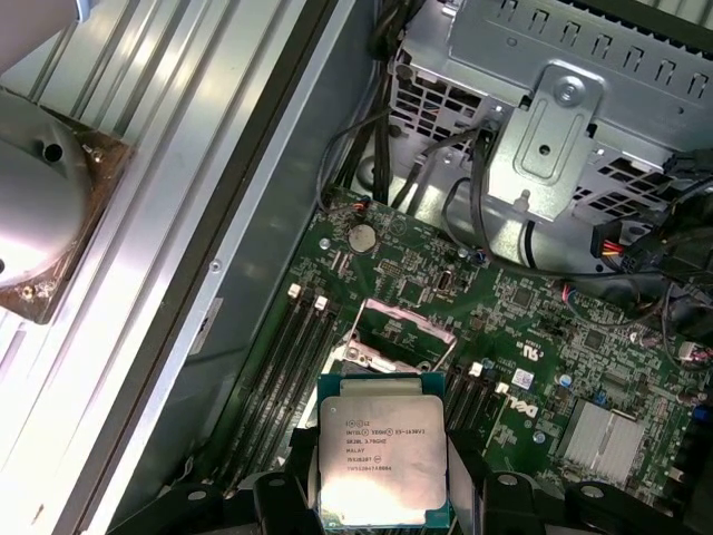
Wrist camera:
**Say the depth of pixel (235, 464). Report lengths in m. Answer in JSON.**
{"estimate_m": 0.311}

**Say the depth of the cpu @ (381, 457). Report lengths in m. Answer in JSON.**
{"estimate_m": 0.144}

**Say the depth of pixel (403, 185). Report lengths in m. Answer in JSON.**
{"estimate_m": 0.342}

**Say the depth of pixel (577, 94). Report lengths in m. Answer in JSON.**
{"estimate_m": 0.244}

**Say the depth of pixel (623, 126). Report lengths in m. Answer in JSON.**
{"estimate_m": 0.243}

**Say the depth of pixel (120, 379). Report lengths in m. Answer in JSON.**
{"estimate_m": 0.335}

